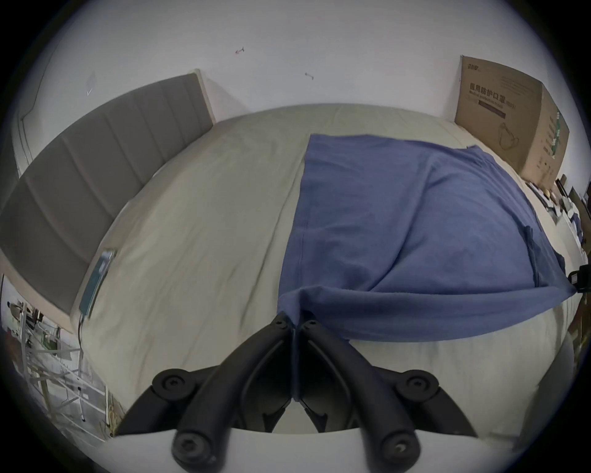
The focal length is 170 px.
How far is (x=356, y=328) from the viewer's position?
0.119 metres

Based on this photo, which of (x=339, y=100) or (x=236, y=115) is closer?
(x=339, y=100)

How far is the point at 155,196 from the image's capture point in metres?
0.342

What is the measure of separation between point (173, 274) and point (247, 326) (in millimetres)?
126

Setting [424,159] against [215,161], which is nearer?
[424,159]

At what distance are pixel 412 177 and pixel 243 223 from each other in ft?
0.894

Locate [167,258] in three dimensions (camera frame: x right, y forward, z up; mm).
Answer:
(-181, 203, -30)

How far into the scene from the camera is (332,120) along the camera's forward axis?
486 millimetres

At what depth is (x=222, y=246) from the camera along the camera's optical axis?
8.00 inches

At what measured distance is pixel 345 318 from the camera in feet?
0.397

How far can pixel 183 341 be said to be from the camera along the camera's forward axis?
0.131m

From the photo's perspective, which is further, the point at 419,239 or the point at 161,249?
the point at 161,249

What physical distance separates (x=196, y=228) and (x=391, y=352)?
27.9 centimetres

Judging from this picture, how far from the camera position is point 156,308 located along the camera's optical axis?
0.155 m

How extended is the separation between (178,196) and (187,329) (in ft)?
0.933

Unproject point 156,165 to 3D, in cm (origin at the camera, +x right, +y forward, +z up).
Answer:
(-51.3, 47.7, 26.5)

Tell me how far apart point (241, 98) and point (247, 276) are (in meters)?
1.019

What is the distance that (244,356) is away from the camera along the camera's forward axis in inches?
2.41

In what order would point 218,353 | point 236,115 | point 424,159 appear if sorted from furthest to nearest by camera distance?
point 236,115, point 424,159, point 218,353

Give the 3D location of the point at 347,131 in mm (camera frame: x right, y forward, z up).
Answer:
(141, 406, 288)

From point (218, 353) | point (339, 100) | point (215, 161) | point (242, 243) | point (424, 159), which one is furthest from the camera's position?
point (339, 100)

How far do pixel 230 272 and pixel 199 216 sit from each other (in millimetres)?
128

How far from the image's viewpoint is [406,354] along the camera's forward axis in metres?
0.106
